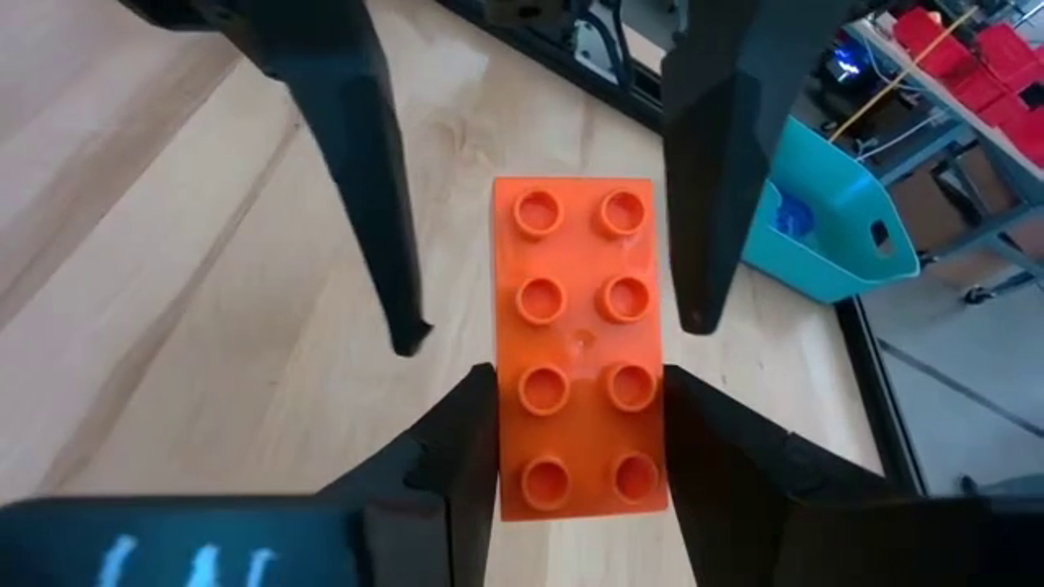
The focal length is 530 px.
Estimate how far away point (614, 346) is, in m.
0.096
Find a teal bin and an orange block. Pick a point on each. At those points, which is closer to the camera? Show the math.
Teal bin: at (809, 225), depth ≈ 52.5 cm
Orange block: at (575, 225), depth ≈ 10.0 cm
Depths: 10.0 < 52.5
Closer: orange block
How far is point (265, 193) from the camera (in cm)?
26.4
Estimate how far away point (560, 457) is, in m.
0.093
